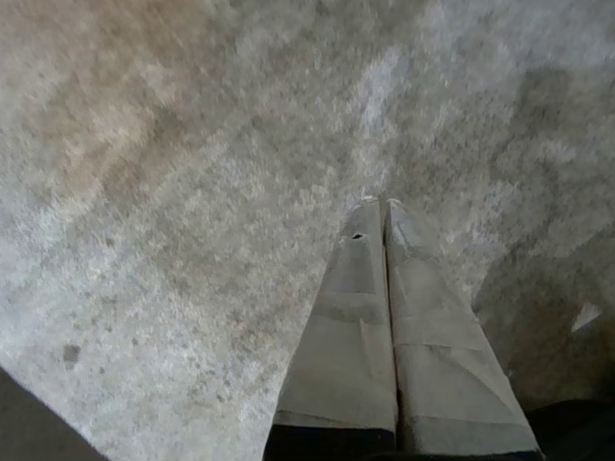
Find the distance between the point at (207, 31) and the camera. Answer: 47.7 cm
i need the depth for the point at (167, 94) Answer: 49.1 cm
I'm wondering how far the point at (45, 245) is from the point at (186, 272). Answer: 15.0 cm
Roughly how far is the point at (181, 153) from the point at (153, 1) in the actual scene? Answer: 14.2 cm
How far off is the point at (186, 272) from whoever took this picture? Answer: 52.2 cm
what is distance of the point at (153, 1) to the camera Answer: 47.6 cm
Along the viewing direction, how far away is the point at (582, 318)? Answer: 49.6 cm
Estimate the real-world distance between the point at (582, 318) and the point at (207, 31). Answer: 46.7 cm
